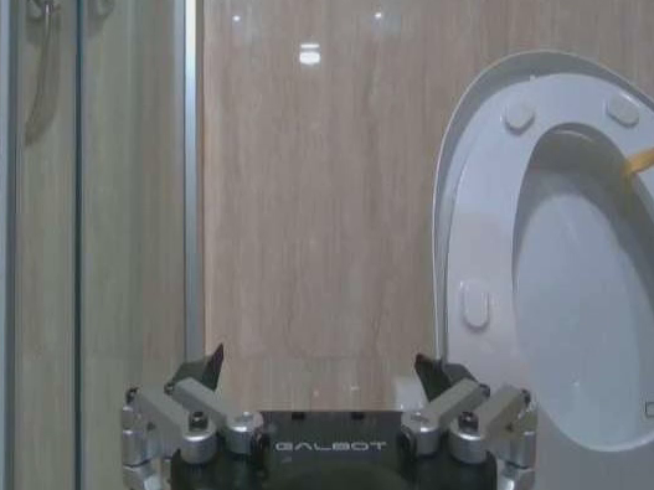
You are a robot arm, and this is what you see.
**Question:** From where this photo was taken, how far away is point (514,216), in cm?
**Answer:** About 50.4cm.

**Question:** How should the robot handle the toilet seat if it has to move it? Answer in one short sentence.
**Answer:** Grip it by the edge and lower it slowly so that it doesn't slam down.

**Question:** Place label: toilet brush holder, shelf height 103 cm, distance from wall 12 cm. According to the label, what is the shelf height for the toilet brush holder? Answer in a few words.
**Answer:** 103 cm

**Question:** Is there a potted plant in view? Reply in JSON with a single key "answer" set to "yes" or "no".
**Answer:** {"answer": "no"}

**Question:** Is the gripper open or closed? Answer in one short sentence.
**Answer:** The gripper is open, with its two fingers spread apart.

